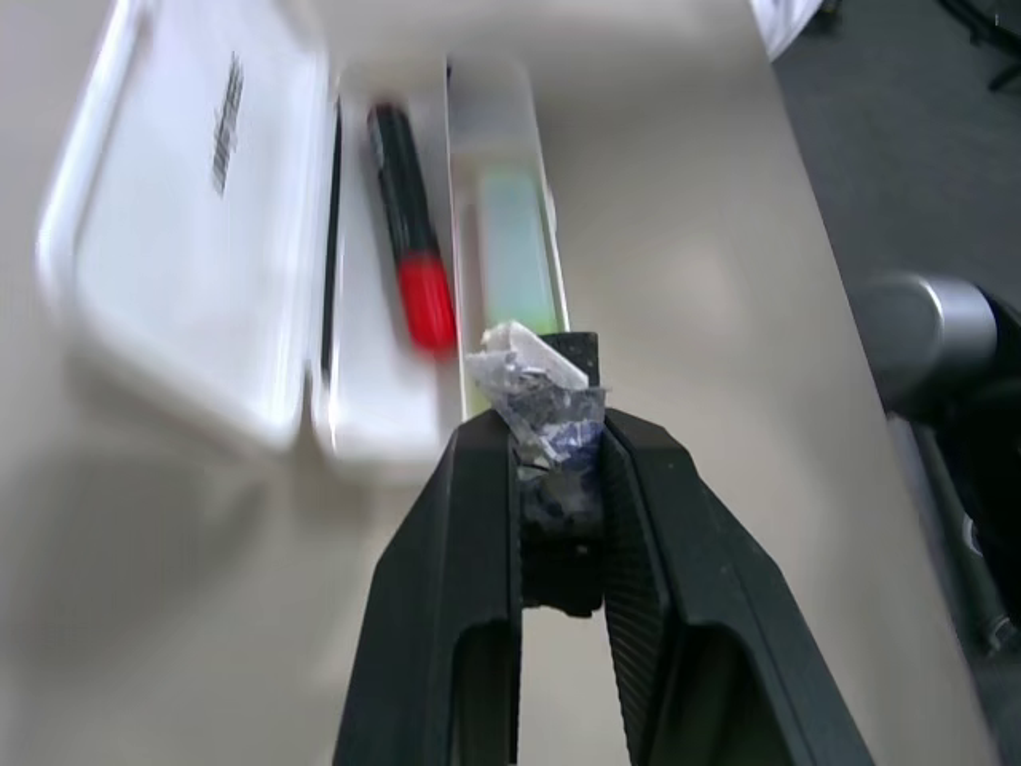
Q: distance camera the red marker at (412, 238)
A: roughly 22 cm
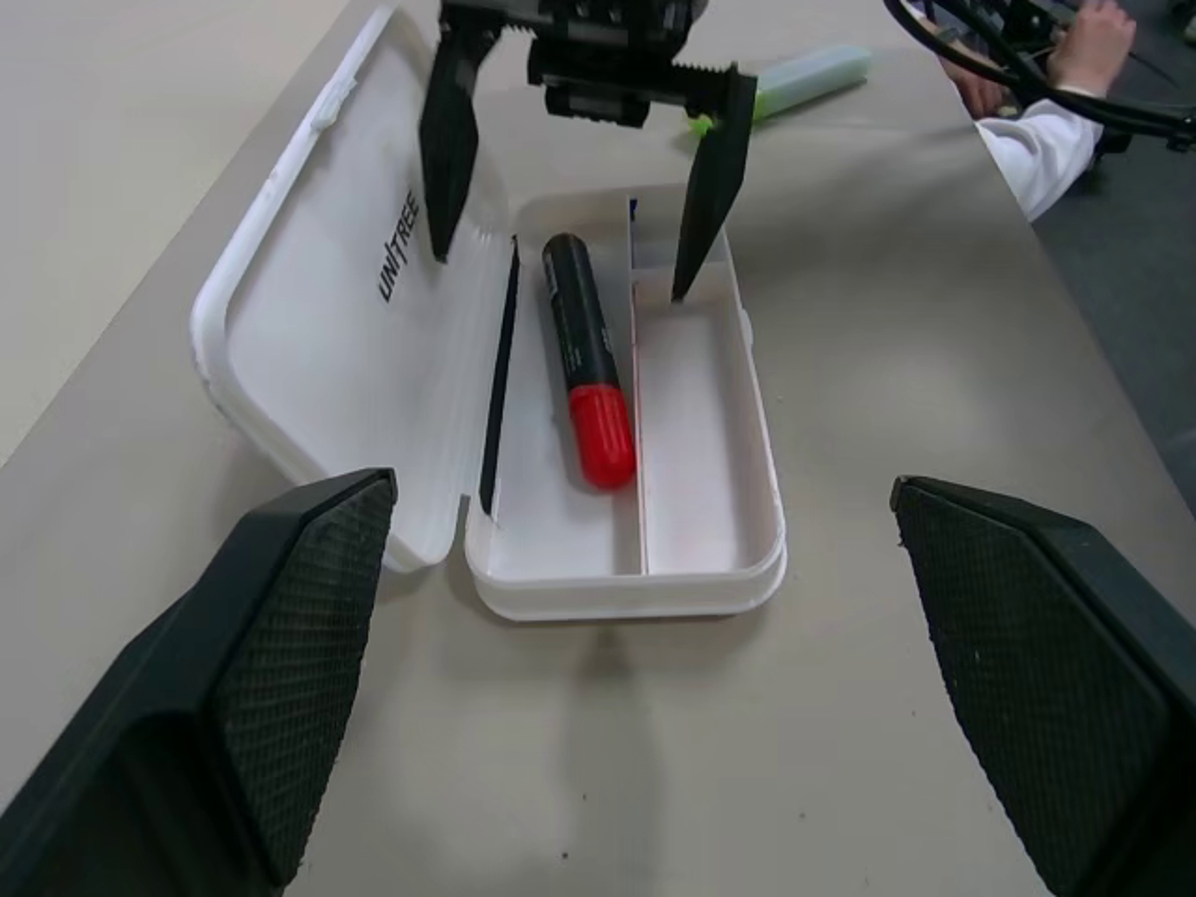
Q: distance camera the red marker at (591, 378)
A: roughly 23 cm
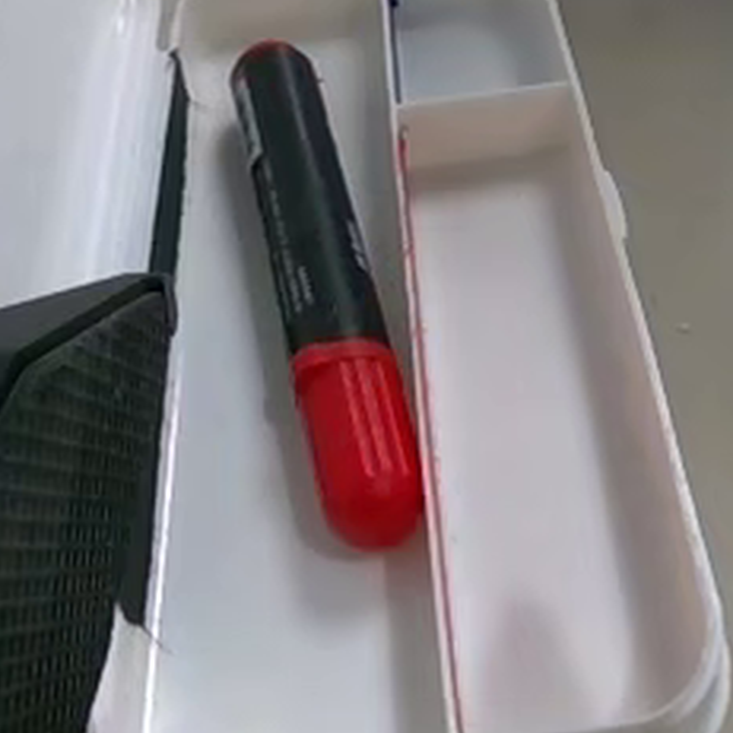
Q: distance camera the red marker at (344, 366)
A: roughly 20 cm
